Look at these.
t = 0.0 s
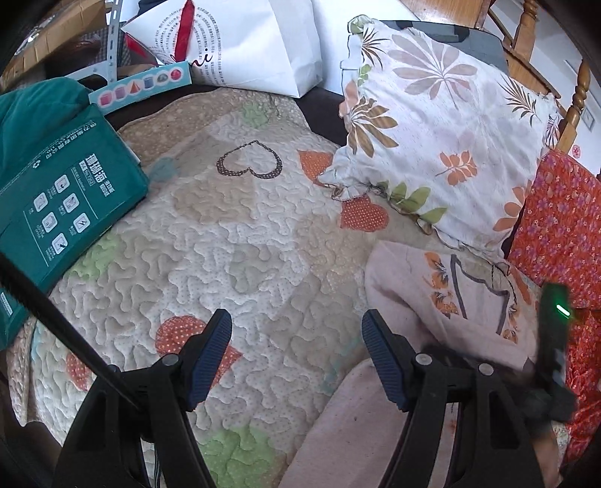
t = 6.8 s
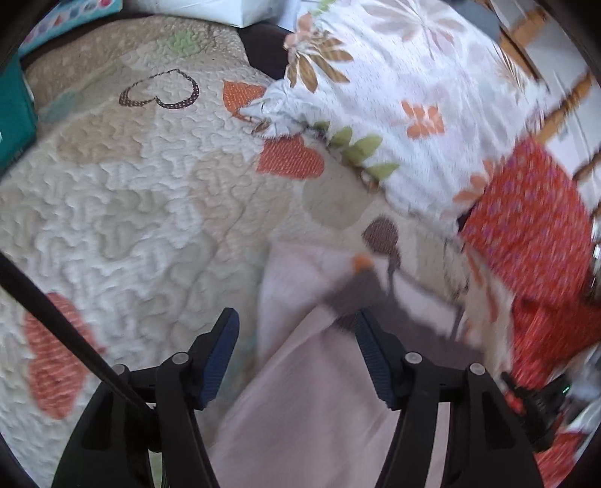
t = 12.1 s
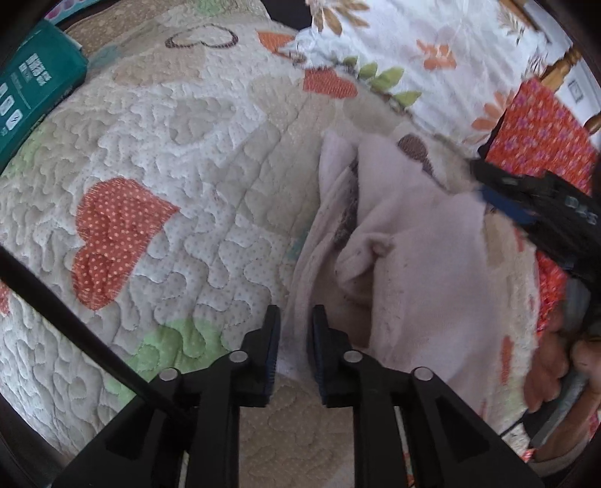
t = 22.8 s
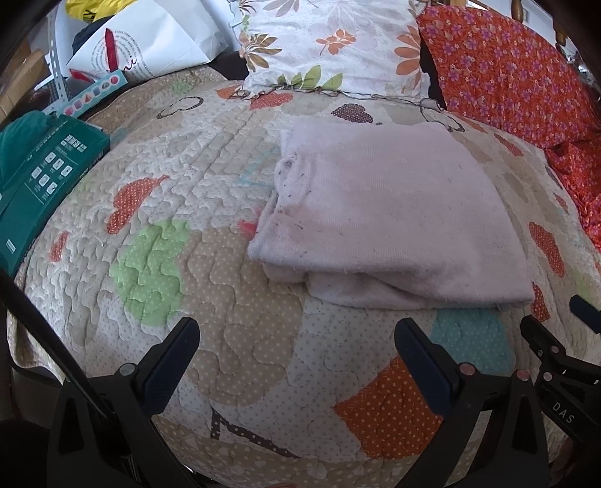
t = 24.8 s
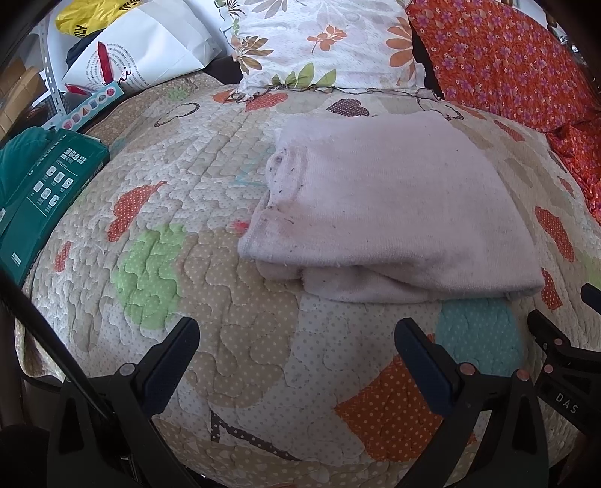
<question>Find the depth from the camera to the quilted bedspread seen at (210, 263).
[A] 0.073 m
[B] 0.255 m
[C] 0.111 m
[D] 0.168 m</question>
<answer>[D]</answer>
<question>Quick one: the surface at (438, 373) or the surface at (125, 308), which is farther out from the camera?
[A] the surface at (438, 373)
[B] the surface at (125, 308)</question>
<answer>[B]</answer>
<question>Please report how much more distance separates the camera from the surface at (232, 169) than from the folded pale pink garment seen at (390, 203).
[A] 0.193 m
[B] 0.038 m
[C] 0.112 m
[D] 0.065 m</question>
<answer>[C]</answer>
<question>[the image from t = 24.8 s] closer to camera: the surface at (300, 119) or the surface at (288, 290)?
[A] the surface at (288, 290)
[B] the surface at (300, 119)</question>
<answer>[A]</answer>
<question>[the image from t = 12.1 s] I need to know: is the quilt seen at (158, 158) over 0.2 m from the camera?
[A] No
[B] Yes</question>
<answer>[A]</answer>
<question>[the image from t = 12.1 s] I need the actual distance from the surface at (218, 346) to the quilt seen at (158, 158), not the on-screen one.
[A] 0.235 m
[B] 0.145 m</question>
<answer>[B]</answer>
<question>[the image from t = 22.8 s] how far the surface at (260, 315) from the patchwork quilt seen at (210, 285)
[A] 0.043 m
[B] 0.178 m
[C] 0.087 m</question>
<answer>[A]</answer>
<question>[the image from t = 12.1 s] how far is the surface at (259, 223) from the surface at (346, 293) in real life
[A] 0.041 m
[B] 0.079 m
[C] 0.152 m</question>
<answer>[B]</answer>
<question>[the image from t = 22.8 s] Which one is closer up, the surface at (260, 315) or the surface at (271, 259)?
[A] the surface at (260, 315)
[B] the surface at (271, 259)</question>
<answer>[B]</answer>
